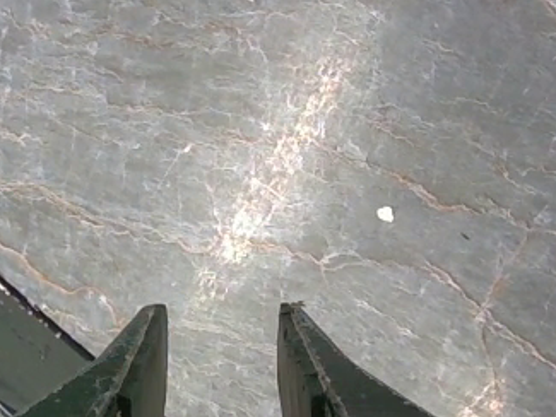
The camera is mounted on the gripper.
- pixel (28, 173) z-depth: 35 centimetres
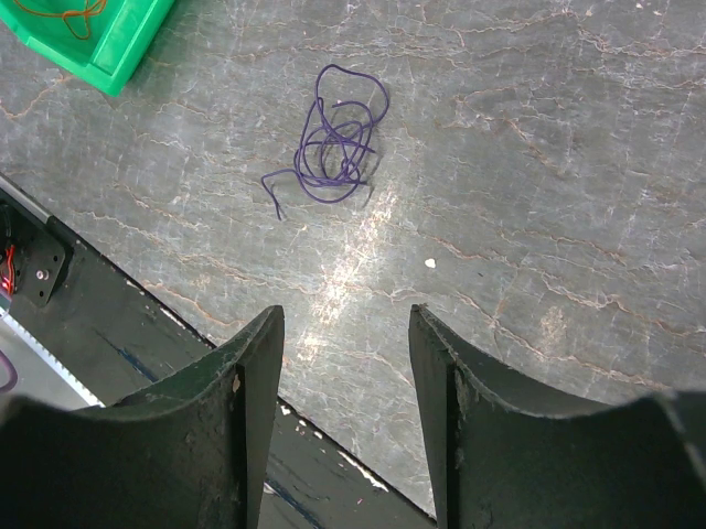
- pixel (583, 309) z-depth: 26 centimetres
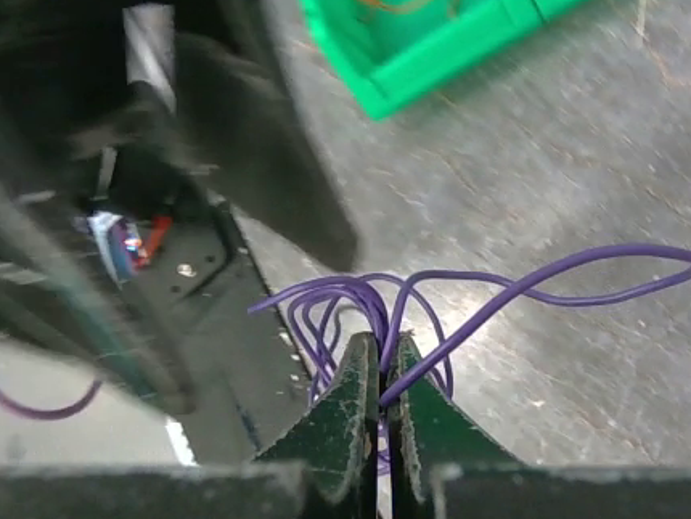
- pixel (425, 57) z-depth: 38 centimetres
